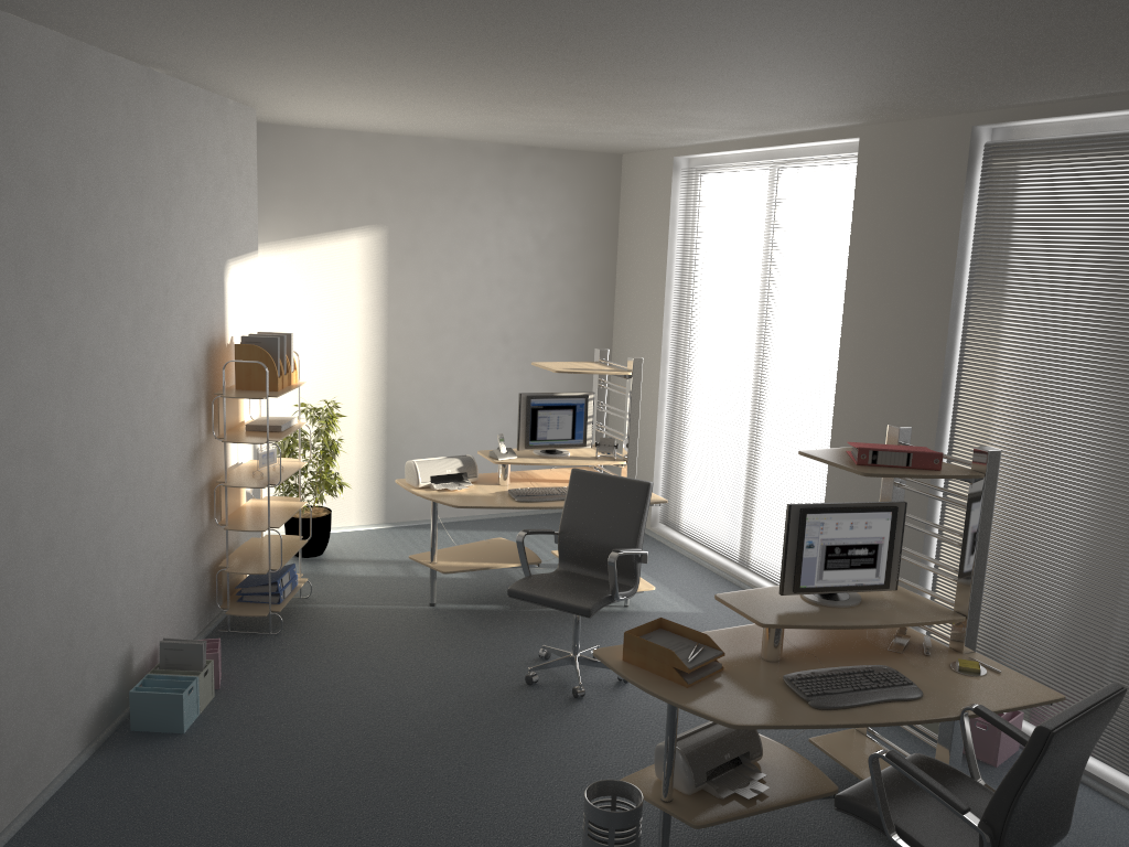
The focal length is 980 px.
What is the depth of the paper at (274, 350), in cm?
568.0
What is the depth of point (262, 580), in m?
5.78
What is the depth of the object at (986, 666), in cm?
381.0
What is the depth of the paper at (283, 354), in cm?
580.2
